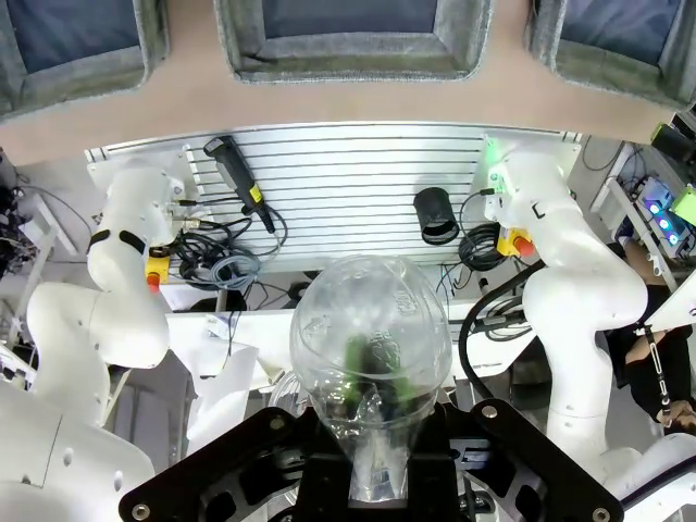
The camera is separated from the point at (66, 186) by one hundred sixty-three centimetres.
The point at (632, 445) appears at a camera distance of two hundred twenty-nine centimetres.
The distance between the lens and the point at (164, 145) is sixty-eight centimetres.
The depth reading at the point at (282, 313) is one hundred two centimetres.
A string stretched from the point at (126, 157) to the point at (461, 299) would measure ninety-one centimetres.
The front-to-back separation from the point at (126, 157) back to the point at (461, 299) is thirty-eight centimetres.
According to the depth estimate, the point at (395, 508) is eight centimetres from the camera.
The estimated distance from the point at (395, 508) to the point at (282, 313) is ninety-six centimetres.
